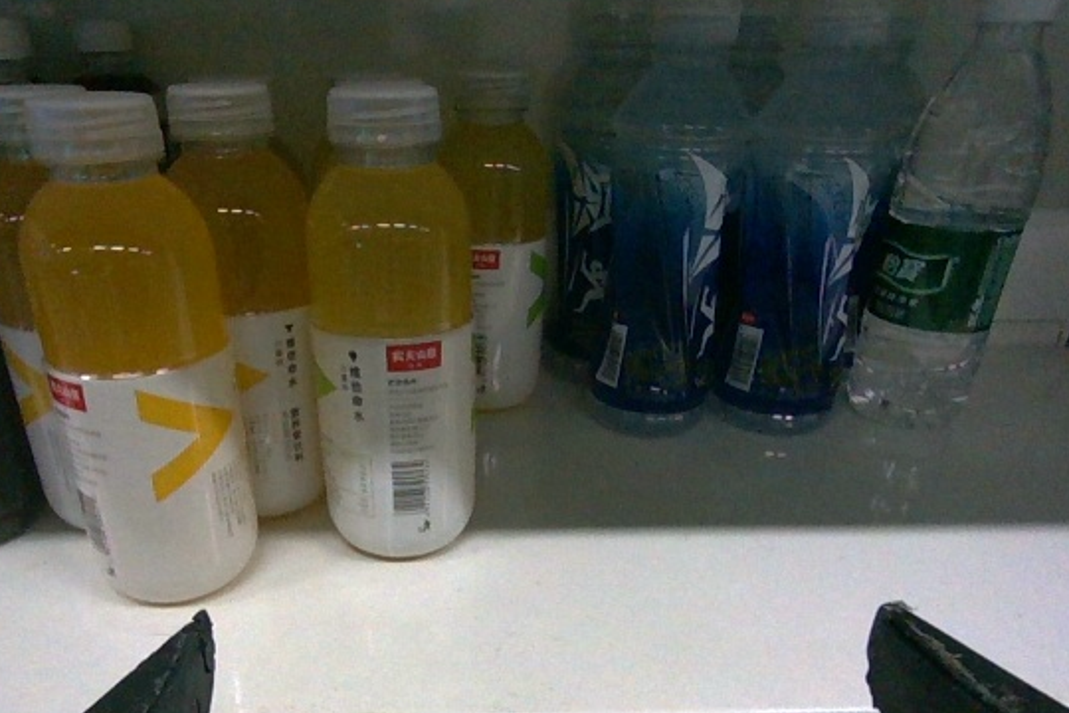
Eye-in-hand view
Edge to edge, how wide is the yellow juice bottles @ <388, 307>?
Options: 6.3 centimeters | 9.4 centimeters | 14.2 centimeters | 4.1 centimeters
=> 6.3 centimeters
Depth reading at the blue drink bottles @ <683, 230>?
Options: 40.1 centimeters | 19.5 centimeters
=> 40.1 centimeters
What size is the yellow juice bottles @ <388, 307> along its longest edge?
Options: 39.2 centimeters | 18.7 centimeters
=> 18.7 centimeters
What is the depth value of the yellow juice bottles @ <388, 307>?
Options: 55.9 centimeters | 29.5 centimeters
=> 29.5 centimeters
